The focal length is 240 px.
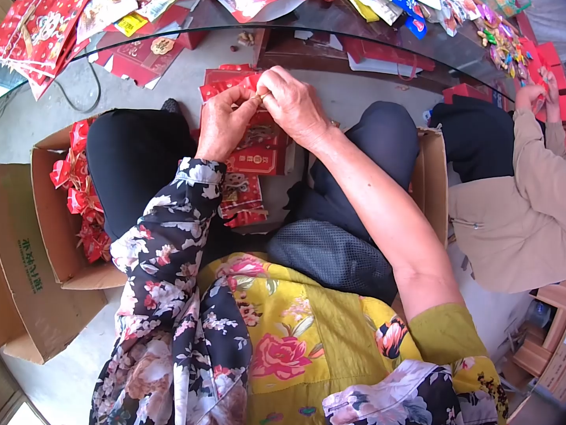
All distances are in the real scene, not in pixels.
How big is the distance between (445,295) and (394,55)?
0.68 meters

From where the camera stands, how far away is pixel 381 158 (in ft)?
1.05

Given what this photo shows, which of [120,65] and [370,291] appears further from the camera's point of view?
[120,65]

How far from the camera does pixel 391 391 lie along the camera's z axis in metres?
0.14

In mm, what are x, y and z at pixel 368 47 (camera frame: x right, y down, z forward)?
(258, -468, 545)

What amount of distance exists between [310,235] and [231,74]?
0.44 m

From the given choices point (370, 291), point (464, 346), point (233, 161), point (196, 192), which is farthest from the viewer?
point (233, 161)

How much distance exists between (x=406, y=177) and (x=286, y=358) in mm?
294

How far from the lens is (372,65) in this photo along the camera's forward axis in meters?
0.67

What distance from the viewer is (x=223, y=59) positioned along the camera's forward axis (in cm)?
69.0

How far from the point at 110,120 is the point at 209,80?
13.18 inches

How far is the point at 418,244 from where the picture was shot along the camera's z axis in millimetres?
268

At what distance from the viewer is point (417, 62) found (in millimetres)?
578

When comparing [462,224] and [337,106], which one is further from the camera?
[337,106]

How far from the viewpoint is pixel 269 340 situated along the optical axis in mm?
226

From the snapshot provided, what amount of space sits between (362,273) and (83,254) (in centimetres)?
72.7

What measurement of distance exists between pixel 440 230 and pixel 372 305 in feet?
1.65

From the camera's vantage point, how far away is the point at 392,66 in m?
0.69

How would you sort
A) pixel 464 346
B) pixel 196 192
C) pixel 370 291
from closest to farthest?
pixel 464 346 → pixel 196 192 → pixel 370 291

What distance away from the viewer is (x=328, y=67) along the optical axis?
684 mm

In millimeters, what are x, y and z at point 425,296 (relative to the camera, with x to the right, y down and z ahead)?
(169, 99, 237)

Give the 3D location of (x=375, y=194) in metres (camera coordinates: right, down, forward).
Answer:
(0.120, -0.023, 0.298)
